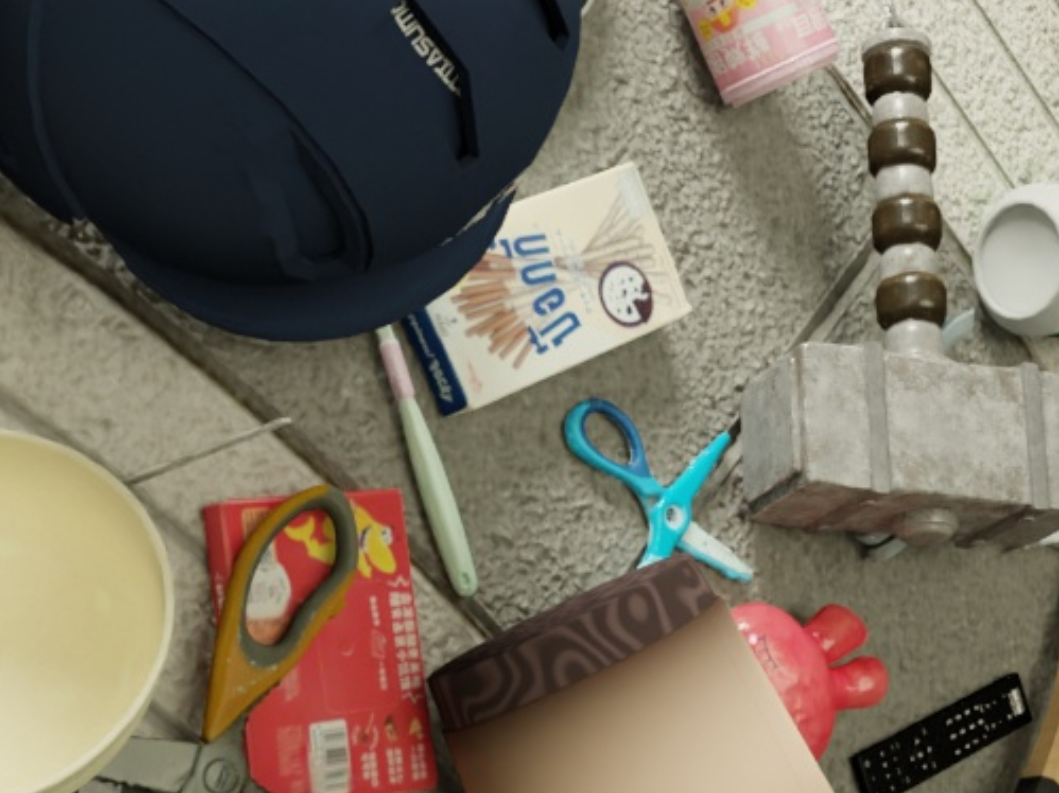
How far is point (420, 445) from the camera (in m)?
0.87
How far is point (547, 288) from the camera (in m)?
0.91
